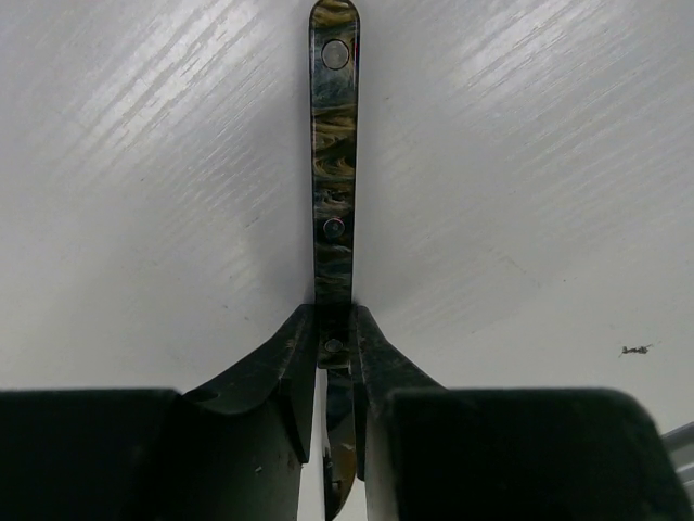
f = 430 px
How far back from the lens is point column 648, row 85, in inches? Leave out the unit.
5
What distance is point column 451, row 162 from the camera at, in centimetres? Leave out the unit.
12
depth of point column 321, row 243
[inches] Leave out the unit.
5
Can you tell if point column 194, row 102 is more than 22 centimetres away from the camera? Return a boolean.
false
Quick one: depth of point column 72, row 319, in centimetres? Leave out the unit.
14
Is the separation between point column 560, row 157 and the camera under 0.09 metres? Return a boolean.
false
